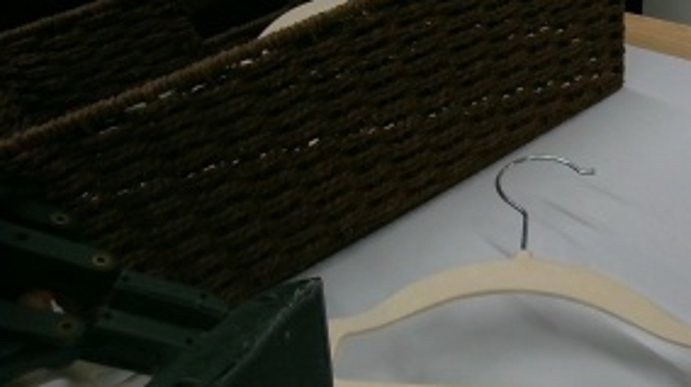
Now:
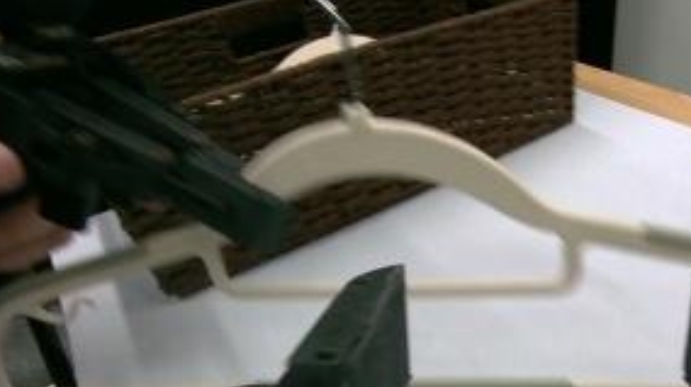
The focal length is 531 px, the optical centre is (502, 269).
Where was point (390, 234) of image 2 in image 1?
[399, 259]
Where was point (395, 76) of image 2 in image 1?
[389, 47]
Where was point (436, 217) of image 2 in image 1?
[458, 231]
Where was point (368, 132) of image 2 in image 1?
moved
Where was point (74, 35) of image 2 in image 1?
out of view
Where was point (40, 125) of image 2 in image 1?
out of view
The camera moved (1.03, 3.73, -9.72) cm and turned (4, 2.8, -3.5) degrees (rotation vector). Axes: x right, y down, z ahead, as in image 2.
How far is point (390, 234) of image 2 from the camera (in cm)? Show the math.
Same point in image 1: (399, 259)
Lens distortion: small
Without the rotation = (399, 259) rotated by (-4, -2.8, 3.5) degrees = (371, 289)
Parallax in y = 289 − 234 = 55 px
Pixels from centre = 289 − 269 = 20 px
Depth = (focal length × move down − pixels from centre × move ahead) ÷ parallax = (531 × 3.73 − 20 × (-9.72)) ÷ 55 = (1980.63 − (-194.4)) ÷ 55 = 2175.03 ÷ 55 = 39.5 cm
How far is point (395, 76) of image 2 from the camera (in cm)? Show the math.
Same point in image 1: (389, 47)
Lens distortion: small
Without the rotation = (389, 47) rotated by (-4, -2.8, 3.5) degrees = (377, 80)
Parallax in x = 377 − 395 = -18 px
Pixels from centre = 377 − 502 = -125 px
Depth = (focal length × move right − pixels from centre × move ahead) ÷ parallax = (531 × 1.03 − (-125) × (-9.72)) ÷ (-18) = (546.93 − 1215) ÷ (-18) = -668.07 ÷ (-18) = 37.1 cm
